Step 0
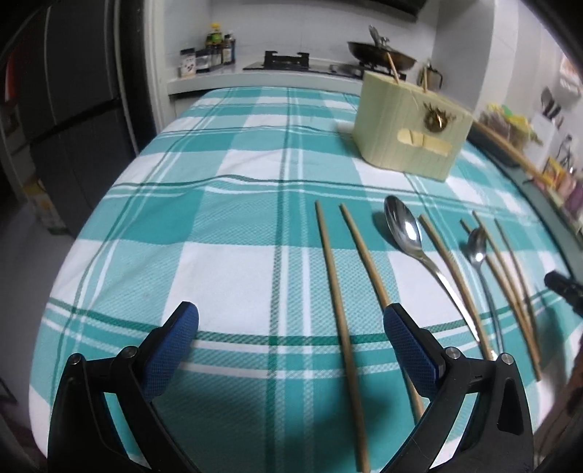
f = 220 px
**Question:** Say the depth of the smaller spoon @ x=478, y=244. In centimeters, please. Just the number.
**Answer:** 17.9

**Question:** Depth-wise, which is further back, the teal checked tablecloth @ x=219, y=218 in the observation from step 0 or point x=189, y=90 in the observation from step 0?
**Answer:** point x=189, y=90 in the observation from step 0

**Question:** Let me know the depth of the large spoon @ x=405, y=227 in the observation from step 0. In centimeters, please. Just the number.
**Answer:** 18.7

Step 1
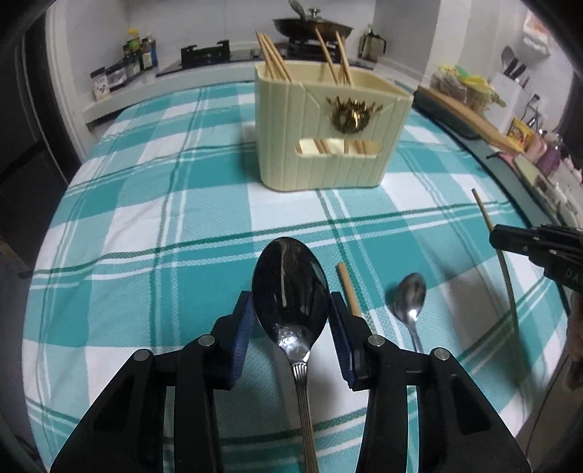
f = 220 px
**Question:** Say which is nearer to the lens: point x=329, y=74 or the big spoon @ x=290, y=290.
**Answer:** big spoon @ x=290, y=290

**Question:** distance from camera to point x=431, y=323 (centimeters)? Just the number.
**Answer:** 16.6

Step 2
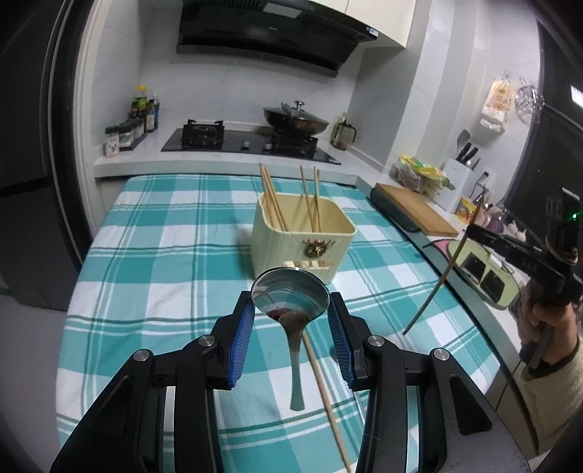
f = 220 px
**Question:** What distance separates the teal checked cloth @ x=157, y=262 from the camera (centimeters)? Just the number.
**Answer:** 37.3

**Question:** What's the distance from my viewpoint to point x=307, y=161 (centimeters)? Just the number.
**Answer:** 86.7

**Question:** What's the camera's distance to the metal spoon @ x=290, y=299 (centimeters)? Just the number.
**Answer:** 11.5

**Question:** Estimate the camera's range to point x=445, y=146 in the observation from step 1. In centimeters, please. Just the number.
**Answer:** 38.2

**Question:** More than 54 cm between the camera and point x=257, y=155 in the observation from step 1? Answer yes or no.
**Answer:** No

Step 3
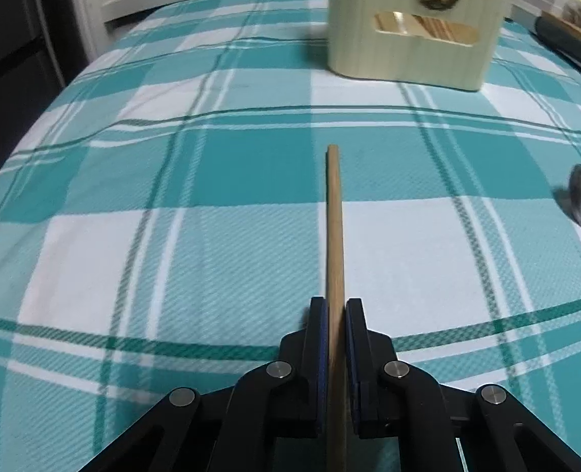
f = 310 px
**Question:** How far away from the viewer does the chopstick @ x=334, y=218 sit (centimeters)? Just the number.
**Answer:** 15.6

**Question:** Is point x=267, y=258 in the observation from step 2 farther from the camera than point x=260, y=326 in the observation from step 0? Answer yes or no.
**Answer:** Yes

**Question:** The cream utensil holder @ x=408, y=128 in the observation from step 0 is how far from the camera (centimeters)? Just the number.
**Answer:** 23.7

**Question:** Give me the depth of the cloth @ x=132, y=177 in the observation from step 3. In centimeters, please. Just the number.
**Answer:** 18.6

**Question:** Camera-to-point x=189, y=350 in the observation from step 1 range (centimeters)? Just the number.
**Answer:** 6.9

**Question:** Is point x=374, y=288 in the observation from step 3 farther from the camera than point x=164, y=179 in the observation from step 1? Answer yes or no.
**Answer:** No

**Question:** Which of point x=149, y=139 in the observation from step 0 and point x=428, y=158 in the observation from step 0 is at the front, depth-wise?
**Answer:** point x=428, y=158 in the observation from step 0

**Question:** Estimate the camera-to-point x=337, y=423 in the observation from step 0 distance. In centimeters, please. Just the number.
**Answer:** 9.8

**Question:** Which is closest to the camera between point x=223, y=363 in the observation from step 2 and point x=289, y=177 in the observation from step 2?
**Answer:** point x=223, y=363 in the observation from step 2

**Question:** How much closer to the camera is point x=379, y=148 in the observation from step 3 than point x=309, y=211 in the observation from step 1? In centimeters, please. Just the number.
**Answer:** 4.3

